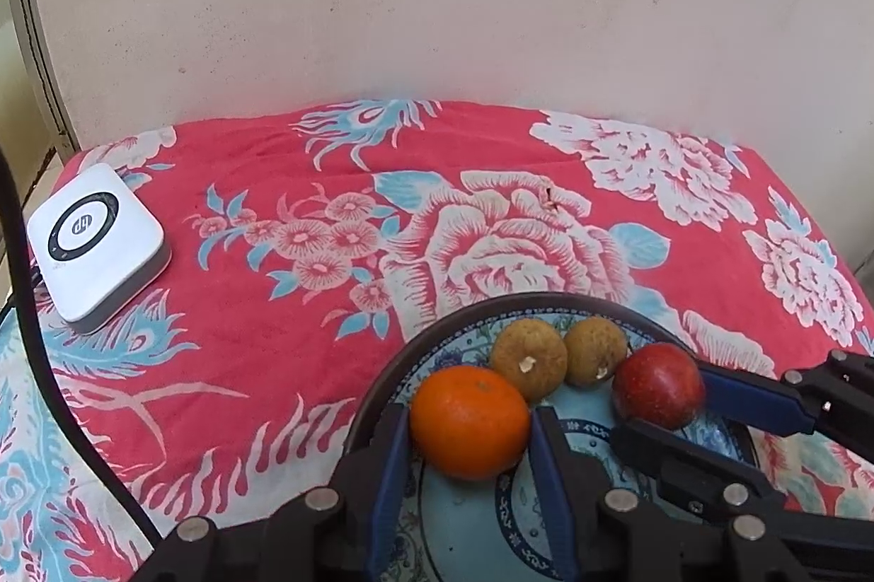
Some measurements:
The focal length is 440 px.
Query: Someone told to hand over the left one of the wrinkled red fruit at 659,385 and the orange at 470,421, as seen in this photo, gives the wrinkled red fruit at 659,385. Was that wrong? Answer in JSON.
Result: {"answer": "yes"}
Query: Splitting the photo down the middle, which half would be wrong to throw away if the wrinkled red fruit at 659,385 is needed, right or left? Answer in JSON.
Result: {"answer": "right"}
